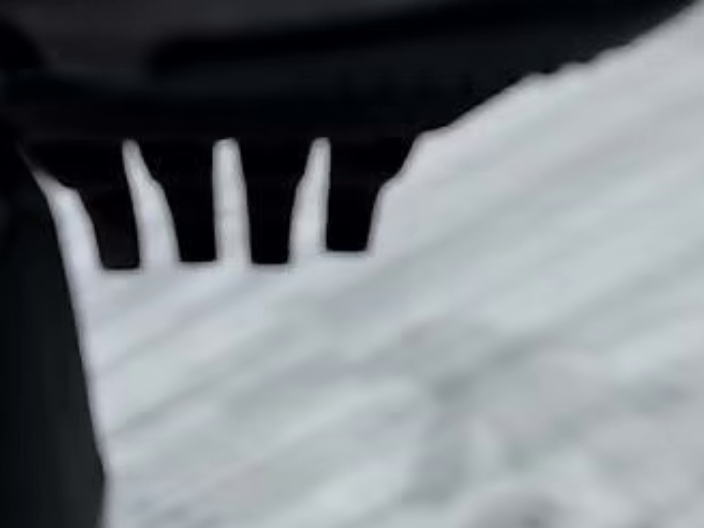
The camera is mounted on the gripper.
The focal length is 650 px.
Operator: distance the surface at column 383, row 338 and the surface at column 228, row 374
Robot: 18.0 centimetres
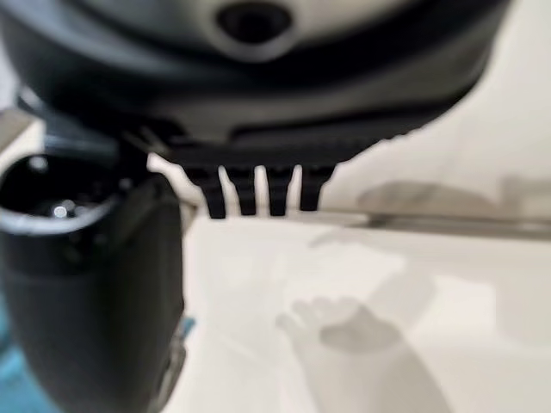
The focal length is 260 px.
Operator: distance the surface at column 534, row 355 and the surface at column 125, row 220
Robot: 27.0 centimetres
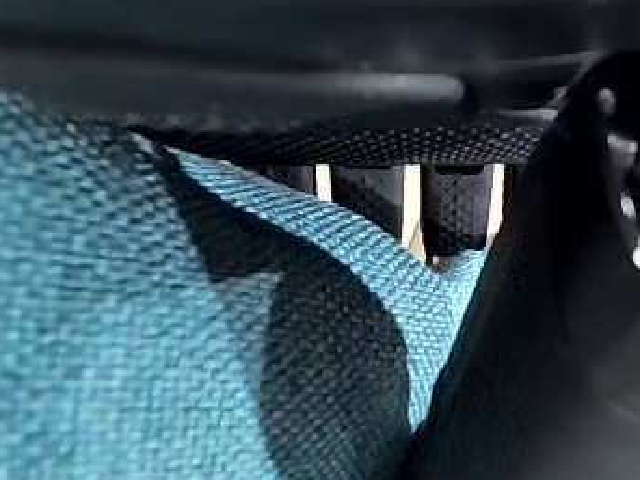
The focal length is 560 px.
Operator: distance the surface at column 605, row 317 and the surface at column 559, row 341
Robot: 0.8 centimetres
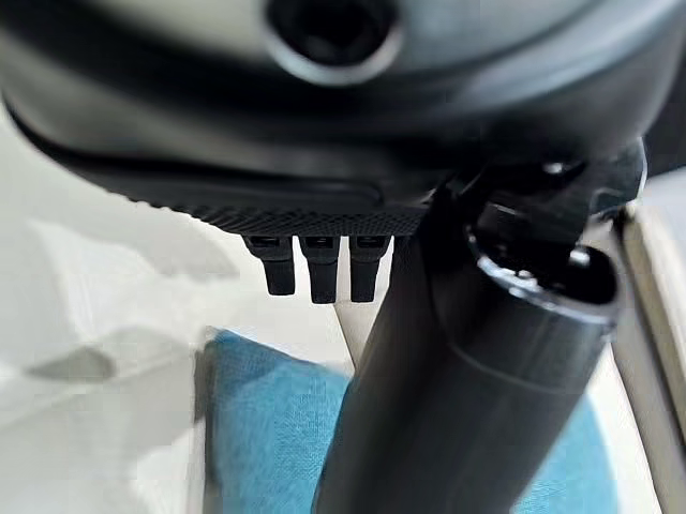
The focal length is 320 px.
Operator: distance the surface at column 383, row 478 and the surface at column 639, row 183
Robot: 8.7 centimetres
